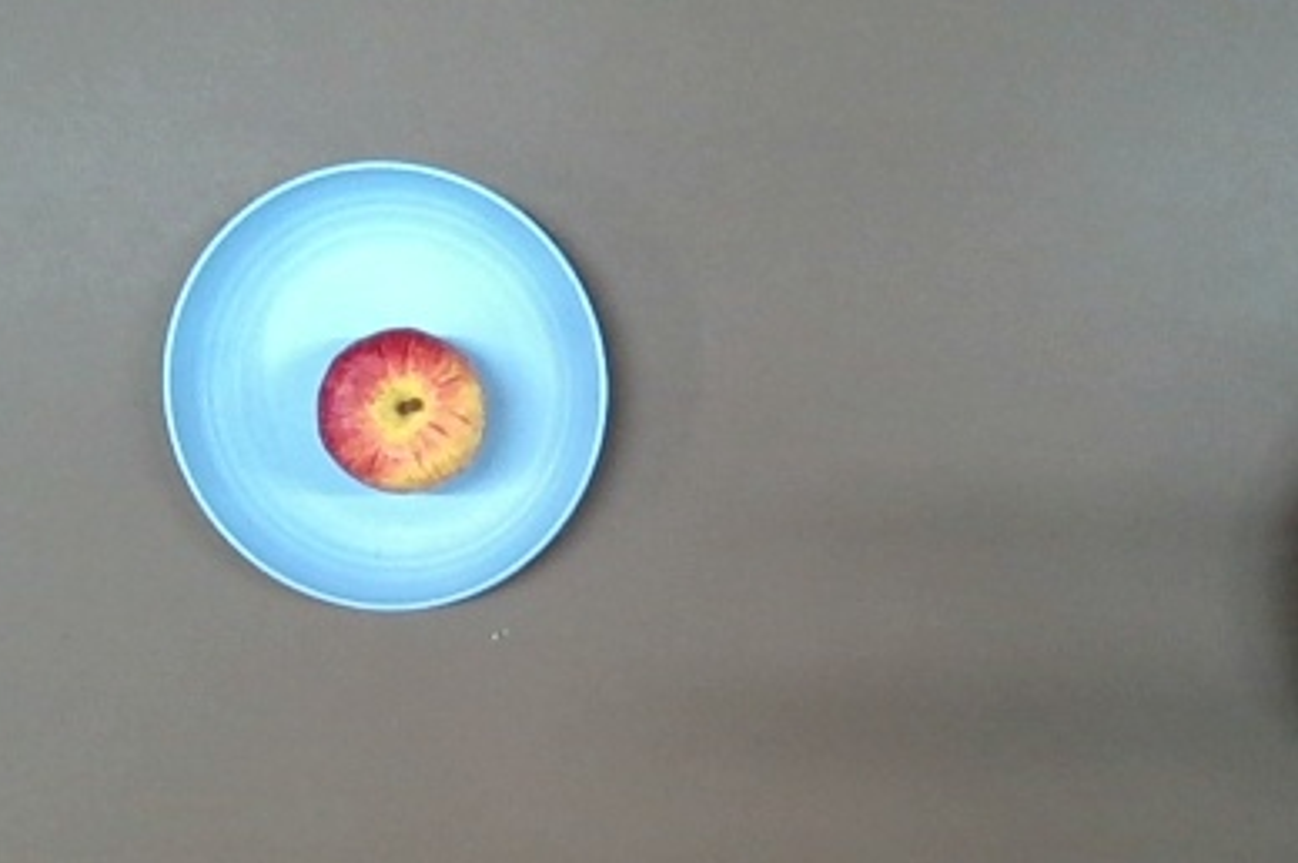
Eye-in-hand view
Input: Would the apple at (399,389) go between two walls 10 cm apart? Reply YES or NO.
Output: YES.
Input: How much is the width of the blue plate at (346,252)? A rough figure will do.
Output: 20 cm.
Input: Compute the depth of the blue plate at (346,252) in camera coordinates. A rough figure will do.
Output: 59 cm.
Input: Length of the straight line joining the blue plate at (346,252) and the apple at (399,389)? A rough figure will do.
Output: 9 cm.
